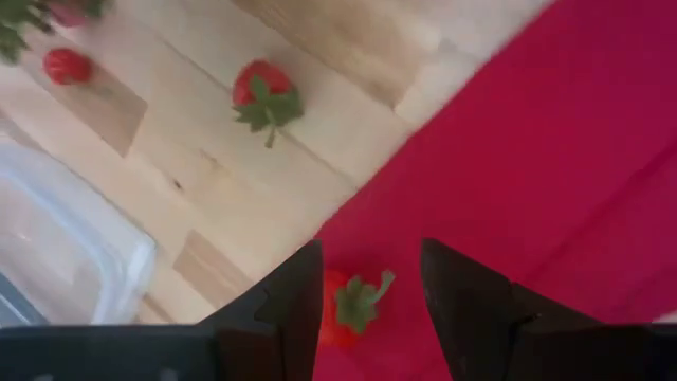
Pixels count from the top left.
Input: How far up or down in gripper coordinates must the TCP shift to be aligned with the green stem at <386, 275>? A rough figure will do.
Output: 51 millimeters down
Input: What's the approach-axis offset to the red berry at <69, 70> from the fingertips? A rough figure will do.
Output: 157 millimeters
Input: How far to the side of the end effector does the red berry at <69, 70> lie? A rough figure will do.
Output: 200 millimeters left
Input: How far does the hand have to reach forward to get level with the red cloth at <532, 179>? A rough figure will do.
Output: 56 millimeters
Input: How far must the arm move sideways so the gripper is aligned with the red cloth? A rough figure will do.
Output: 79 millimeters right
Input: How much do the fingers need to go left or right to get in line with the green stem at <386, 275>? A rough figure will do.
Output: 15 millimeters right
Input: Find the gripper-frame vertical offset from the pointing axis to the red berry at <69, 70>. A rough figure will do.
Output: 52 millimeters up
